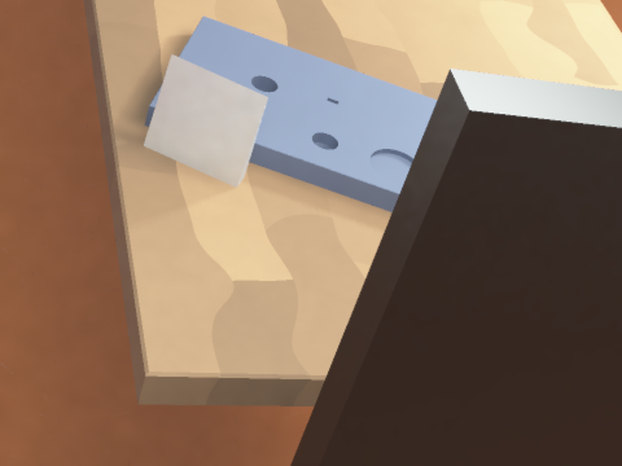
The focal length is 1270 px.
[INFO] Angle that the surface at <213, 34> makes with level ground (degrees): 0
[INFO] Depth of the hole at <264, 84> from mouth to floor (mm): 12
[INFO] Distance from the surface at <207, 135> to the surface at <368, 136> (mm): 141
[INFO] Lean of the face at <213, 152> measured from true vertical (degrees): 11
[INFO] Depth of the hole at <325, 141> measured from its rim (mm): 10
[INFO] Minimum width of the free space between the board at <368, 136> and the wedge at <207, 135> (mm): 10
